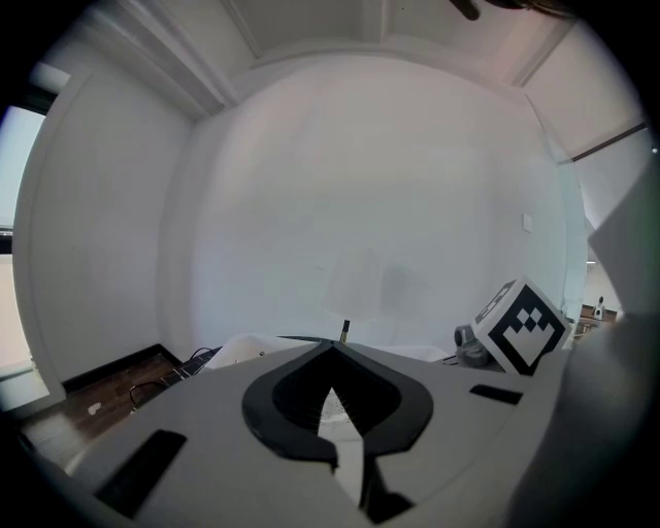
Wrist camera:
Seen from the camera, point (x=449, y=228) lies at a depth of 547 millimeters.
Point (x=417, y=130) lies at roughly 542 millimeters from the camera.
The distance from point (x=384, y=199) to point (x=449, y=228) is 299 millimeters.
The camera is separated from point (x=245, y=249) by 676 millimeters.
The distance between the lens and point (x=253, y=220) is 666 millimeters.
Point (x=384, y=199) has a depth from the camera of 582 millimeters.
As far as I can tell, point (x=322, y=140) is 608 millimeters from the camera.
